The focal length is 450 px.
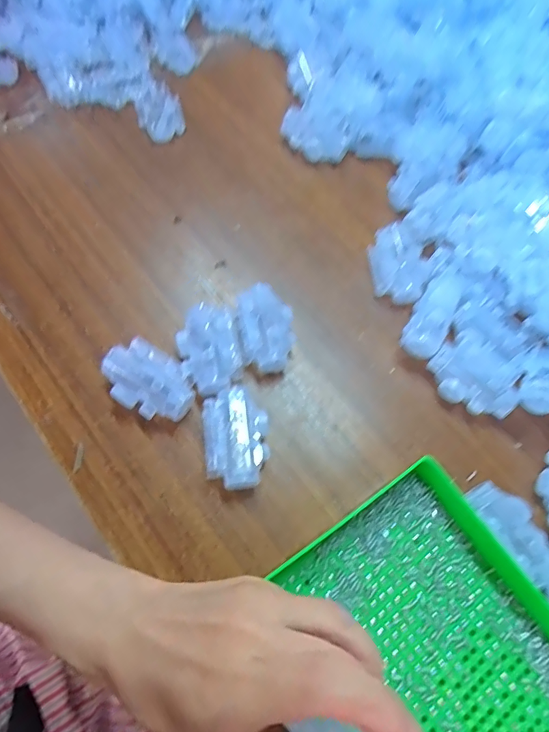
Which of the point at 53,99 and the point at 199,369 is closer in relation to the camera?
the point at 199,369

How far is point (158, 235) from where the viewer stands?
0.40m

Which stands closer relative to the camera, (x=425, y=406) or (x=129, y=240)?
(x=425, y=406)

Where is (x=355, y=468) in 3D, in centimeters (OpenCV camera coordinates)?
(6.0, 7.6, 33.3)

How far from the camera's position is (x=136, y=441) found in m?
0.33

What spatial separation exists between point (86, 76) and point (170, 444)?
0.39 m

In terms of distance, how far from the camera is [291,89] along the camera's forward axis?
48.2 cm

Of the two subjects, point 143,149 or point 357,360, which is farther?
point 143,149

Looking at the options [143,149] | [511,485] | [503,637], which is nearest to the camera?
[503,637]

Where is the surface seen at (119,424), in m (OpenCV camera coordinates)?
(-0.116, 0.044, 0.334)

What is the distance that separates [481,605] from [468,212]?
316 millimetres

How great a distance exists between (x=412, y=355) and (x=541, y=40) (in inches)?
13.65

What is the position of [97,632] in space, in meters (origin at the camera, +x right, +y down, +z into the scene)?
(-0.085, 0.129, 0.215)

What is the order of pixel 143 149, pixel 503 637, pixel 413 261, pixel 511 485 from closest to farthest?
1. pixel 503 637
2. pixel 511 485
3. pixel 413 261
4. pixel 143 149

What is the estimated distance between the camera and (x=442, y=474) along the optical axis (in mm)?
301

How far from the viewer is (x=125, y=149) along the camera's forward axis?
16.35 inches

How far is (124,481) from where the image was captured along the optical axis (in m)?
0.32

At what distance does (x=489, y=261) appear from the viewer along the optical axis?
0.38 meters

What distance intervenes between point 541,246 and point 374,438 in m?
0.21

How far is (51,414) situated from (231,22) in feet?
1.62

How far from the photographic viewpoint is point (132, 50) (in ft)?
1.55

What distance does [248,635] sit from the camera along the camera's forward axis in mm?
189

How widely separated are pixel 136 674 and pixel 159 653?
0.01 m
